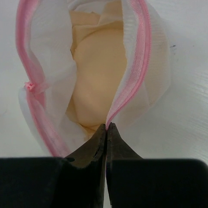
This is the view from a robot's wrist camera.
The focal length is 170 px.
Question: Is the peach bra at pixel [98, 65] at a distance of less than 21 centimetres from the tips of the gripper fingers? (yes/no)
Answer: yes

